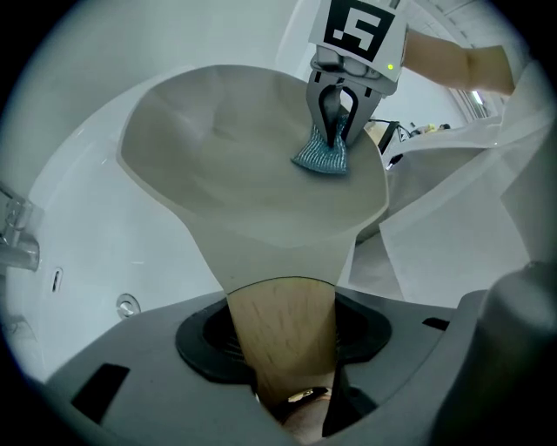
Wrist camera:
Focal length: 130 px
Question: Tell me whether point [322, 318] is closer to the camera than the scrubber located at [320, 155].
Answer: yes

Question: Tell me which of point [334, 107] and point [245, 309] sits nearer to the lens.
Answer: point [245, 309]

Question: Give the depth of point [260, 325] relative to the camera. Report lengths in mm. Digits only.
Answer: 62

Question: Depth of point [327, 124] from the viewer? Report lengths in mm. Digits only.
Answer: 160

